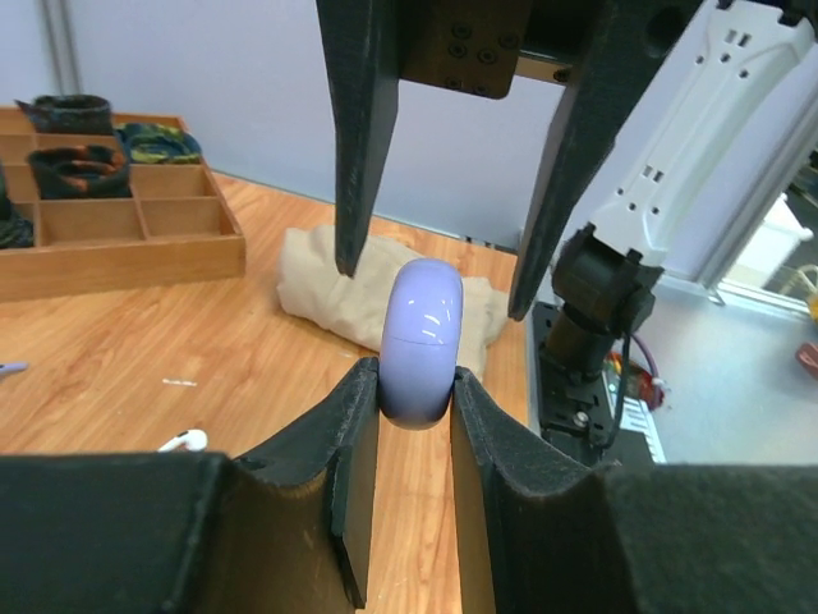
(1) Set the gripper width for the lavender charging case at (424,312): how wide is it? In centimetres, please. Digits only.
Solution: 1.9
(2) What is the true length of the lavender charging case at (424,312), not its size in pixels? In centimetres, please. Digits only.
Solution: 4.6
